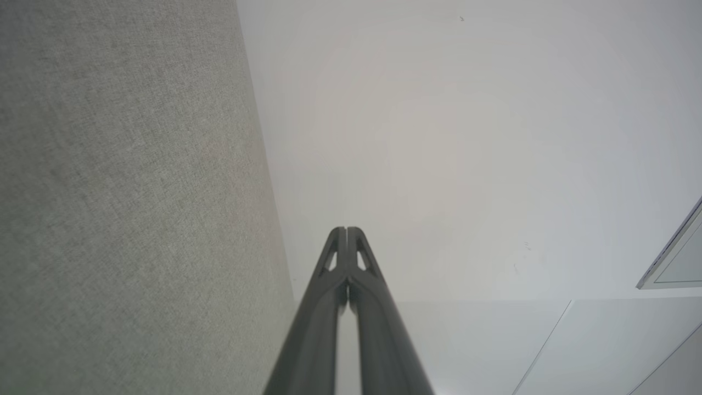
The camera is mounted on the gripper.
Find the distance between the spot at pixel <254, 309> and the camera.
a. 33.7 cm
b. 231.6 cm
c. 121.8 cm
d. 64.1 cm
a. 33.7 cm
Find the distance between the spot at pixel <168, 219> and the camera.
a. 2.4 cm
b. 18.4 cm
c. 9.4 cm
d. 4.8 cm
b. 18.4 cm
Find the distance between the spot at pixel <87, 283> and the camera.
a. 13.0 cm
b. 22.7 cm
a. 13.0 cm
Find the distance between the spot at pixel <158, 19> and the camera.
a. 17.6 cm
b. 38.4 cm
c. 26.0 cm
a. 17.6 cm
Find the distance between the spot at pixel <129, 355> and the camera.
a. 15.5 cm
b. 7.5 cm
a. 15.5 cm
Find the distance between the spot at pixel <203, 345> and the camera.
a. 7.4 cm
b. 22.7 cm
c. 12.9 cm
b. 22.7 cm
